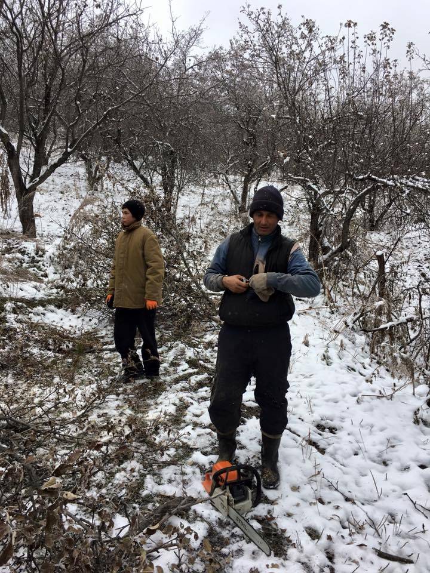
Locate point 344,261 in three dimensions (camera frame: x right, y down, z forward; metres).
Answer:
(2.81, -0.54, 7.89)

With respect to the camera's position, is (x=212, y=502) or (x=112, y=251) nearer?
(x=212, y=502)

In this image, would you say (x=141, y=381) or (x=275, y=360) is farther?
(x=141, y=381)

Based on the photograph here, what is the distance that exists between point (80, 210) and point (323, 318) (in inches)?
175

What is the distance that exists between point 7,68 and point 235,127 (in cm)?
838

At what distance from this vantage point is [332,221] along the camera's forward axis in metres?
7.78

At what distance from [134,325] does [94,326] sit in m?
1.93

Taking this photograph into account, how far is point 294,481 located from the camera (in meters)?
2.61

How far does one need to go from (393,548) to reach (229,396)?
4.16 feet

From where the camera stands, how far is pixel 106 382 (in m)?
3.87

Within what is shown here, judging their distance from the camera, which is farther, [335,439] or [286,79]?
[286,79]

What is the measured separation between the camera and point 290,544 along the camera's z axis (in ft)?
7.02

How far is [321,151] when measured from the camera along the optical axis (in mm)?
7527

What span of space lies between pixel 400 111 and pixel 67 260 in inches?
292

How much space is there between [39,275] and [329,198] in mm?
6044

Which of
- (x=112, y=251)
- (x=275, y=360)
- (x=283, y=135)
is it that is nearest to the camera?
(x=275, y=360)

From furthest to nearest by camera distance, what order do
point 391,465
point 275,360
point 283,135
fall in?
point 283,135, point 391,465, point 275,360

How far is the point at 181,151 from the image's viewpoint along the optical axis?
10.4 metres

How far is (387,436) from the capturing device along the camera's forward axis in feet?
10.3

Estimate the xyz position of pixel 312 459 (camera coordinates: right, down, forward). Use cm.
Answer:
(76, 135, 284)

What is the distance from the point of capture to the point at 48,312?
18.2 ft

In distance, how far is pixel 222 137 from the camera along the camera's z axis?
42.7 ft

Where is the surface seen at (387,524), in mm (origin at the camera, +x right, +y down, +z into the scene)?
(1080, 1495, 2277)
